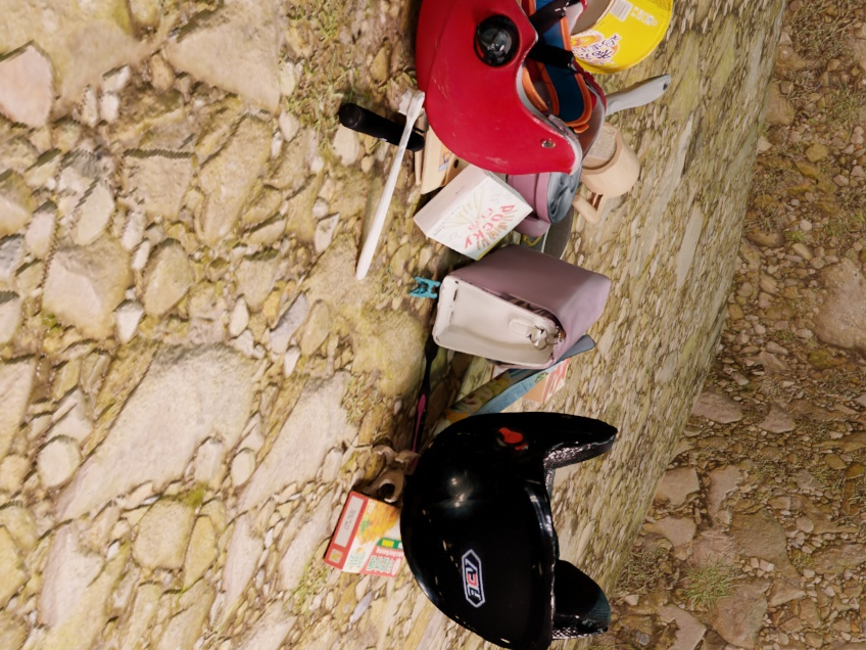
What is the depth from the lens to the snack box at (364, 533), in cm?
101.4
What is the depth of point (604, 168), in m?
1.251
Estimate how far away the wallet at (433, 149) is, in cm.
91.1
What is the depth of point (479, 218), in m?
0.955
